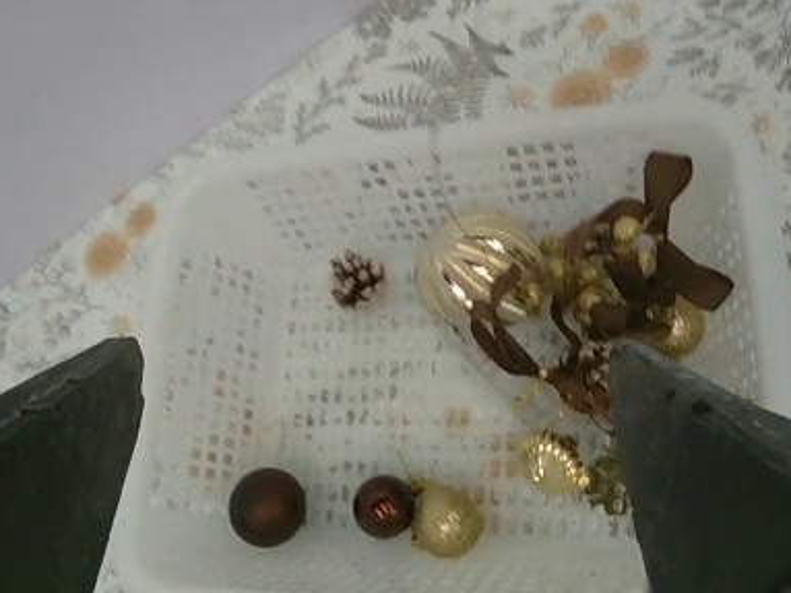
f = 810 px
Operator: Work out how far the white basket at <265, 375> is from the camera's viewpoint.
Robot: 0.55 metres
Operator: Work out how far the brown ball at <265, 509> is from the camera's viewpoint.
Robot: 0.48 metres
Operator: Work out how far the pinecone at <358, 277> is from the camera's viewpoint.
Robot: 0.52 metres
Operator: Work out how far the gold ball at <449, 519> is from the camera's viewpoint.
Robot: 0.45 metres
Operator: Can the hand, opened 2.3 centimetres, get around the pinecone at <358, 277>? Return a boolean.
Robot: False
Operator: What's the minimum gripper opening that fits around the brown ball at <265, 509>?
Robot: 0.04 metres
